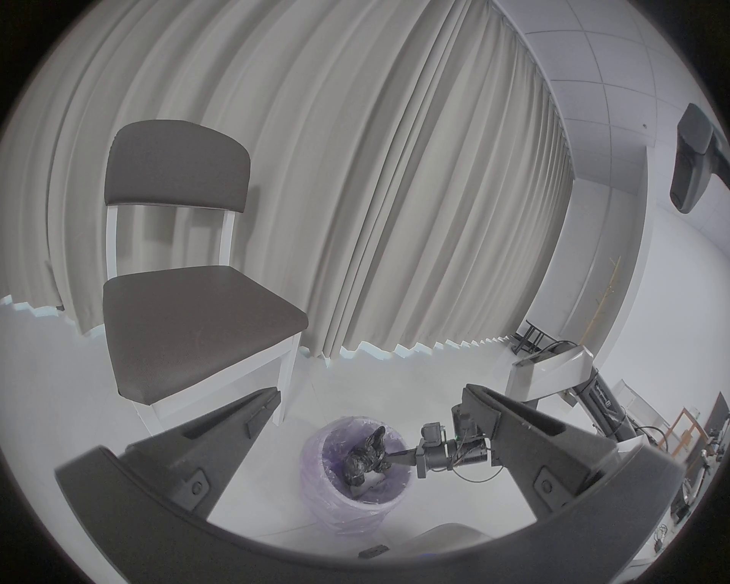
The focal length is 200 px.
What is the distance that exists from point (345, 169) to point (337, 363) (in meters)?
0.887

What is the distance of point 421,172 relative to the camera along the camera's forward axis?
0.791 meters

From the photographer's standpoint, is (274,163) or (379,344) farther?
(379,344)

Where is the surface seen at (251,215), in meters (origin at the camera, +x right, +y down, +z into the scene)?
(-0.402, -0.278, 0.616)

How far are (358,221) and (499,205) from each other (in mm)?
1137

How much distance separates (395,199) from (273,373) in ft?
3.093

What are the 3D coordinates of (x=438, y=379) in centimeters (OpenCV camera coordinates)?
(46.3, 54.2, 112.8)

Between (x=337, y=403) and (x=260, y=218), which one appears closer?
(x=260, y=218)

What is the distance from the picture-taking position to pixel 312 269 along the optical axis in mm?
744

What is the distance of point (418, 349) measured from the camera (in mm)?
1400

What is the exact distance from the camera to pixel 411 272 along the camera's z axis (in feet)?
3.410

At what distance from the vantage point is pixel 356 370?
0.982 m

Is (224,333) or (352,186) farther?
(352,186)

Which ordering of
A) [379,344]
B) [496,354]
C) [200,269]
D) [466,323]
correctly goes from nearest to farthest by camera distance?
[200,269] < [379,344] < [466,323] < [496,354]

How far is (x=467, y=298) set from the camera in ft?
4.633

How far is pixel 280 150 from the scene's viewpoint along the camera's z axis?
53.0cm

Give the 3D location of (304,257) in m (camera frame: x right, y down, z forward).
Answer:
(-0.228, -0.137, 0.729)

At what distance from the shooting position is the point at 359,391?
0.852 metres

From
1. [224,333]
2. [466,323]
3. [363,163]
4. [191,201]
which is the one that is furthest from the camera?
[466,323]

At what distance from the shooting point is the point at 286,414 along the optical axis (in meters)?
0.609

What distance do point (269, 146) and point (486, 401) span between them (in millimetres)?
812

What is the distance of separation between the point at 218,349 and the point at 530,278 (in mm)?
2913

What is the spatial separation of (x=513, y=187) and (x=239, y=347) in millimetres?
1779
